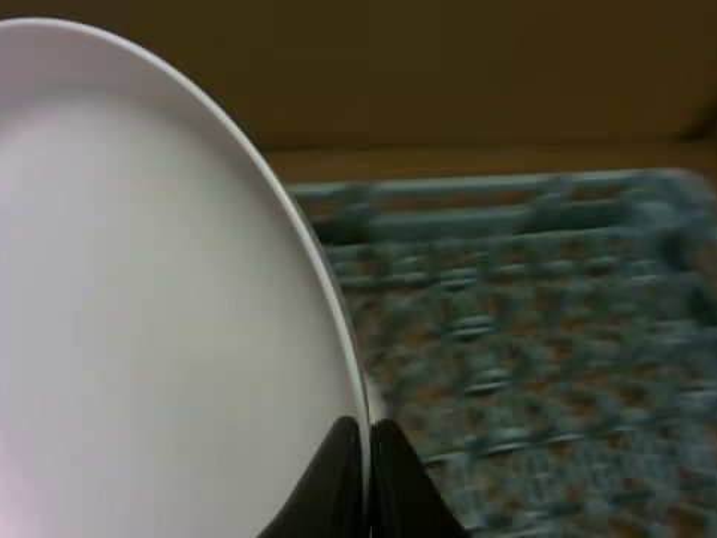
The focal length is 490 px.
1. distance camera the surface at (70, 192)
Estimated at 13.0 centimeters.
2. depth of the surface at (305, 79)
Roughly 46.4 centimeters.
3. Tell me if the surface at (311, 425) is nearer to the camera than 8 centimeters. (Y/N)
N.
4. Guess how far the surface at (329, 474) is from the lens.
Roughly 7.0 centimeters.
